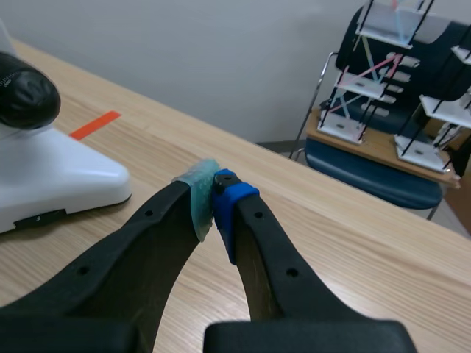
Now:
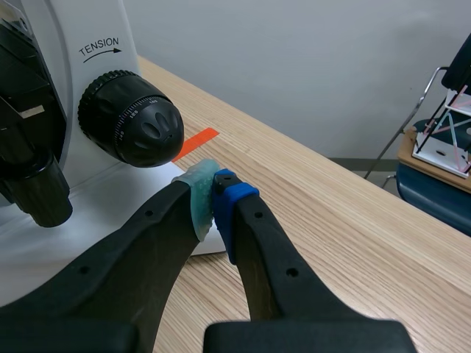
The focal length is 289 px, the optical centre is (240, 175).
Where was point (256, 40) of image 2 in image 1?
[168, 35]
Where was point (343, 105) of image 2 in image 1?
[259, 92]
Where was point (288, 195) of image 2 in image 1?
[181, 158]
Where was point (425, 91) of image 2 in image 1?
[322, 74]
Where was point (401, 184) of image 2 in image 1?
[308, 155]
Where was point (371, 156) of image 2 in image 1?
[290, 138]
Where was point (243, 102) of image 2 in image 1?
[164, 96]
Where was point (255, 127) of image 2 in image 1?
[155, 108]
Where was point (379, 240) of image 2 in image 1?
[255, 184]
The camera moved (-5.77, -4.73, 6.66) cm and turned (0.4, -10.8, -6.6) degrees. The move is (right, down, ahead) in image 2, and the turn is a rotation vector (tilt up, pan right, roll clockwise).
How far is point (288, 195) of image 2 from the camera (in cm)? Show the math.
Match in image 1: (181, 158)
Lens distortion: small
With the camera's turn undone = (181, 158) rotated by (-0.4, 10.8, 6.6) degrees = (238, 157)
Shift in x = 238 − 288 = -50 px
Pixels from centre = 238 − 240 = -2 px
Depth = (focal length × move right − pixels from centre × move ahead) ÷ shift = (289 × (-5.77) − (-2) × 6.66) ÷ (-50) = (-1667.53 − (-13.32)) ÷ (-50) = -1654.21 ÷ (-50) = 33.1 cm
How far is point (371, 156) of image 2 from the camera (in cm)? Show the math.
Match in image 1: (290, 138)
Lens distortion: small
With the camera's turn undone = (290, 138) rotated by (-0.4, 10.8, 6.6) degrees = (353, 148)
Shift in x = 353 − 371 = -18 px
Pixels from centre = 353 − 240 = 113 px
Depth = (focal length × move right − pixels from centre × move ahead) ÷ shift = (289 × (-5.77) − 113 × 6.66) ÷ (-18) = (-1667.53 − 752.58) ÷ (-18) = -2420.11 ÷ (-18) = 134.5 cm
